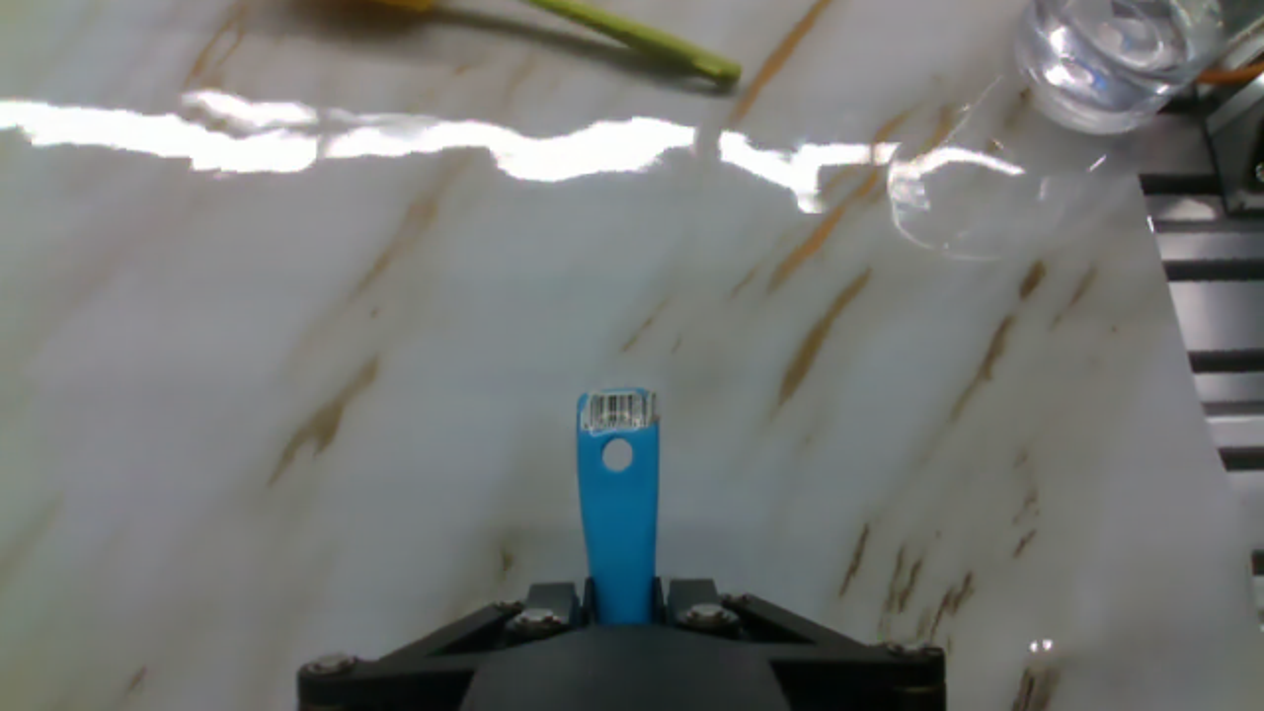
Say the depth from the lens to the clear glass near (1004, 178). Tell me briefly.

Depth: 367 millimetres.

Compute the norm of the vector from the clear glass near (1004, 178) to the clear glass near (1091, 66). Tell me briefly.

~54 millimetres

